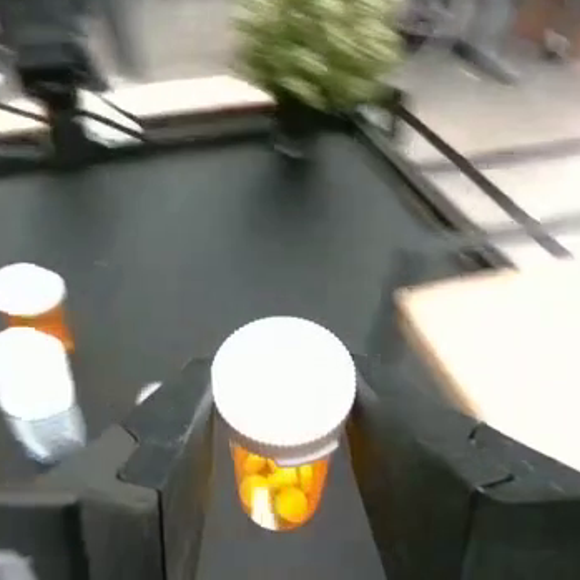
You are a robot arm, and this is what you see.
[request] Hey, how wide's the cap at (x=281, y=371), in millimeters? Tell me briefly.
[reply] Measured across, the cap at (x=281, y=371) comes to 25 mm.
